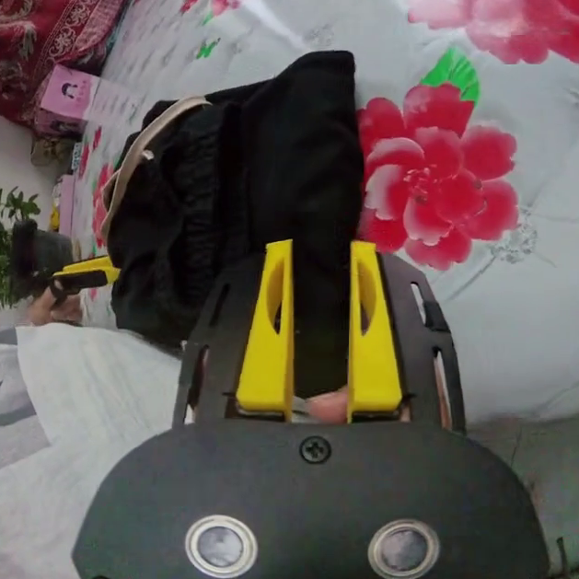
Q1. Distance between the spot at 143,390 and the spot at 327,47 please
I need it in metres.
A1. 0.488

Q2. How far apart, point to point, are the spot at 127,403 and the spot at 458,65 in metres?
A2. 0.520

Q3. Guess how far the spot at 327,47 is from the lens. I need it in metres.
A3. 0.201

